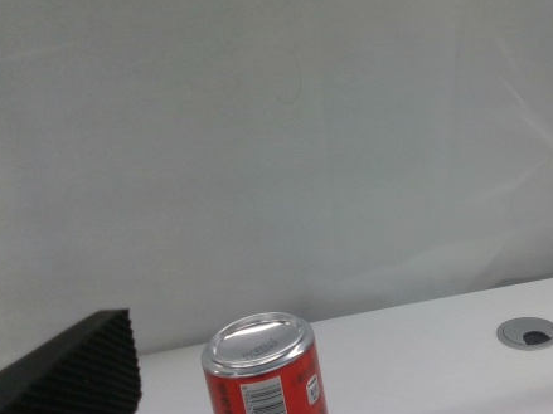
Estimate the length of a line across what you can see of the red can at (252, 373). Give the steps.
True size ≈ 5.4 cm
Endpoints: (207, 381), (317, 362)
Size in pixels = √((317 − 207)² + (381 − 362)²) = 112 px
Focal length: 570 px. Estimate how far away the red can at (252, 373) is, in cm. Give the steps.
Depth = focal length × true size / size in pixels = 570 × 5.4 / 112 = 27.5 cm
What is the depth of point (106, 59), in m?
0.533
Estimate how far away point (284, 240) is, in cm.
61.1
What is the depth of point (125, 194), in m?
0.565
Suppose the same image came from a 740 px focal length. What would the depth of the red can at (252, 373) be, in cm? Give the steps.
Depth = focal length × true size / size in pixels = 740 × 5.4 / 112 = 35.7 cm
